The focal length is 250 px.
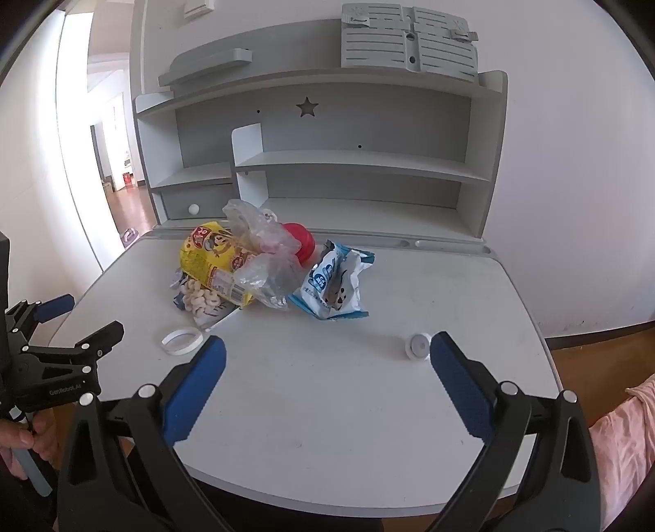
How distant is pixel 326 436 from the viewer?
0.599ft

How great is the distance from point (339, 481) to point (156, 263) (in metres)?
0.45

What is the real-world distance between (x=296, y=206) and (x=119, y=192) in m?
4.87

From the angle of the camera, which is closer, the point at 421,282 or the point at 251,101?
the point at 421,282

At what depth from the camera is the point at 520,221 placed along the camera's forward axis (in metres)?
0.58

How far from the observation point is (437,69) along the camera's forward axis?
12.68 inches

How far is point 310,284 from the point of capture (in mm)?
258

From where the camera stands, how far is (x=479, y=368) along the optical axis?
7.4 cm

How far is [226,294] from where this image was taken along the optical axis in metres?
0.28

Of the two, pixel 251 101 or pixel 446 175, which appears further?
pixel 251 101

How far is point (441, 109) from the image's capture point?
0.43 metres

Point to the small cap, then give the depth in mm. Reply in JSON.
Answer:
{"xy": [417, 346], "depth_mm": 248}

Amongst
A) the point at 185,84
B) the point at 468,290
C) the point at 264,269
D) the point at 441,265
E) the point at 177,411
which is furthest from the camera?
the point at 185,84

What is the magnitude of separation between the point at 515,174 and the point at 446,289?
481 mm

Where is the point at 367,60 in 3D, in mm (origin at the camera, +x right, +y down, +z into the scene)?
(69, -380, 337)

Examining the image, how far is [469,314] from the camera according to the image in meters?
0.29

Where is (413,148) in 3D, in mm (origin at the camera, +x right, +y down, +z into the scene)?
(188, -268, 492)

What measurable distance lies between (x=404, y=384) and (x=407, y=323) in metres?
0.08
